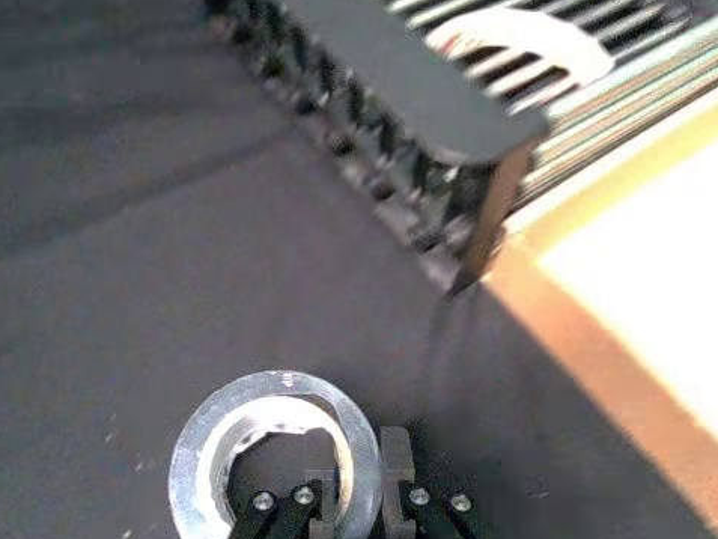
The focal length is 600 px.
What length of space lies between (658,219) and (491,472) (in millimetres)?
139

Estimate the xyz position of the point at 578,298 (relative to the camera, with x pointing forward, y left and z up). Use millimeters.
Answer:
(201, -73, -10)

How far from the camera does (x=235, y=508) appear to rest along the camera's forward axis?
193 millimetres

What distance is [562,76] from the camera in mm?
304

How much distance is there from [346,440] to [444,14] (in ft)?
0.808

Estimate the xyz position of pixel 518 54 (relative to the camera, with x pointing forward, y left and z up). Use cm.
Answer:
(30.7, -8.2, 11.1)

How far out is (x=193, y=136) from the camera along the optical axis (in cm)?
28.4

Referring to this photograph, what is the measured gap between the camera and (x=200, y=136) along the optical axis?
0.284 m

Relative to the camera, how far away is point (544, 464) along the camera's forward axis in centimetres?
20.5

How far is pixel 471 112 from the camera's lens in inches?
6.83

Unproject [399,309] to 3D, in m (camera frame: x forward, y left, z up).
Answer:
(0.236, -0.016, -0.016)

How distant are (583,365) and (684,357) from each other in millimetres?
44

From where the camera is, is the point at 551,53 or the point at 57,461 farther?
the point at 551,53

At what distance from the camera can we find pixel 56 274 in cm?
24.0

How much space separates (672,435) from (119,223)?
0.226 metres

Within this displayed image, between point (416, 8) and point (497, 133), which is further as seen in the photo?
point (416, 8)

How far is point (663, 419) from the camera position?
19.2 cm

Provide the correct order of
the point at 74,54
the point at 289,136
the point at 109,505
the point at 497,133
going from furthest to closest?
the point at 74,54 → the point at 289,136 → the point at 109,505 → the point at 497,133

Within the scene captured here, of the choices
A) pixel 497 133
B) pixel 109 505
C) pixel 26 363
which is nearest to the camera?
pixel 497 133

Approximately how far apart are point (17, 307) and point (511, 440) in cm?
19.6

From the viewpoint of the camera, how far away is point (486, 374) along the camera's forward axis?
22.2cm

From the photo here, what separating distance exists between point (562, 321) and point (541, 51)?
0.161m

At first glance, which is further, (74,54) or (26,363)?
(74,54)
